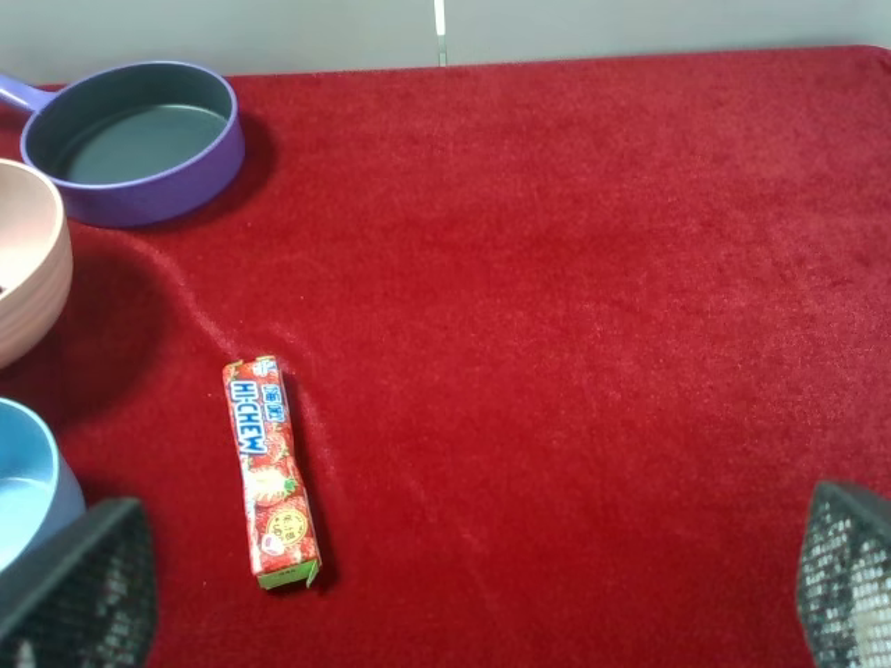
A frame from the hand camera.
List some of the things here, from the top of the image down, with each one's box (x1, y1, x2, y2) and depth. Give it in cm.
- purple pan: [0, 61, 245, 228], 62.2 cm
- pink bowl: [0, 159, 72, 369], 52.1 cm
- red candy pack: [223, 356, 322, 589], 39.3 cm
- blue bowl: [0, 398, 85, 572], 43.1 cm

